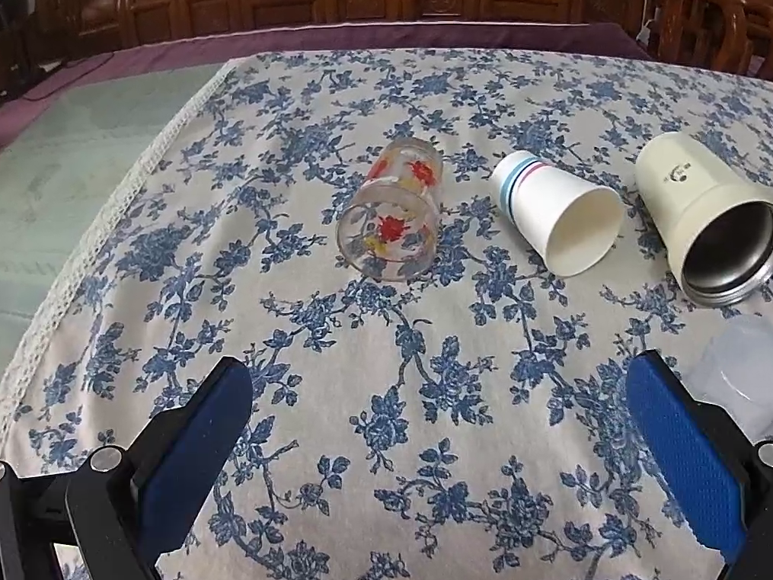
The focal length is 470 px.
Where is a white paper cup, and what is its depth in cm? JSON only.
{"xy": [565, 216], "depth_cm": 29.4}
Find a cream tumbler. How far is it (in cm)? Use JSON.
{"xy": [717, 236], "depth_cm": 31.5}
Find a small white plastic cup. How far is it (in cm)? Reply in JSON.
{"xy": [752, 370], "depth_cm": 16.7}
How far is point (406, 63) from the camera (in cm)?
64.1
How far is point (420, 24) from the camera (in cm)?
116.6
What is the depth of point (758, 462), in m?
0.063
